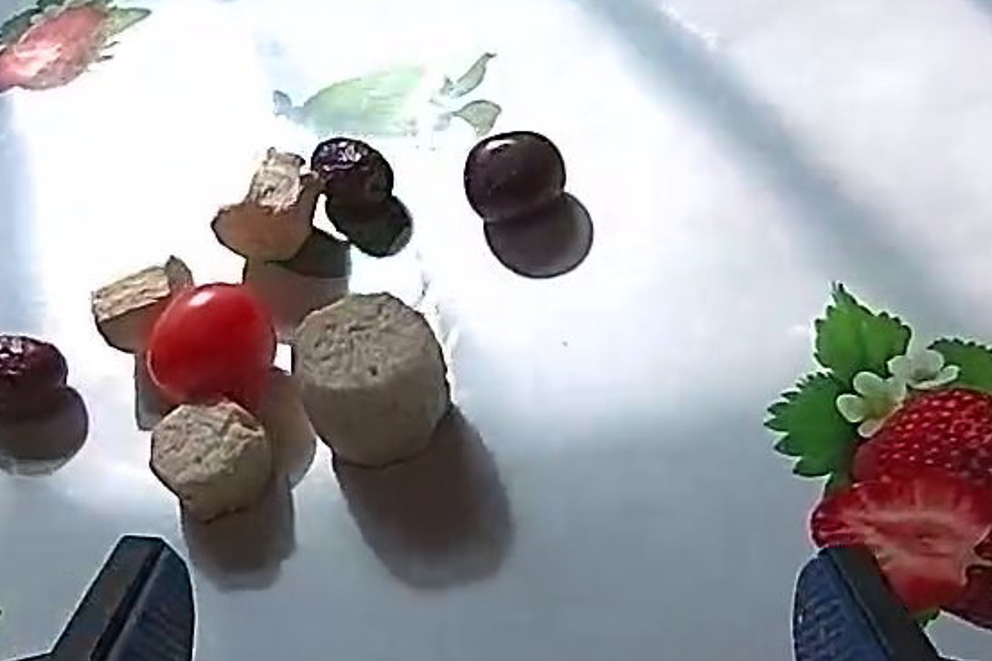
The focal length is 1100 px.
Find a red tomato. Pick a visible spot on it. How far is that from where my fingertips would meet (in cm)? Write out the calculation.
Where the fingertips would meet: pixel (497, 568), depth ≈ 12.9 cm
Red tomato: pixel (211, 351), depth ≈ 25.5 cm
Forward = object depth − fingertip depth = 25.5 − 12.9 = 12.6 cm
Right of the fingertips ≈ -6.7 cm
Down from the fingertips ≈ -1.6 cm
Total distance = √(forward² + right² + down²) = √(12.6² + (-6.7)² + (-1.6)²) = 14.4 cm
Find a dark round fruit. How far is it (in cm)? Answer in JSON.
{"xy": [509, 171], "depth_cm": 28.4}
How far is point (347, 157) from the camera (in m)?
0.30
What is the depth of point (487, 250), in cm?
29.1
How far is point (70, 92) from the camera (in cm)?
38.4
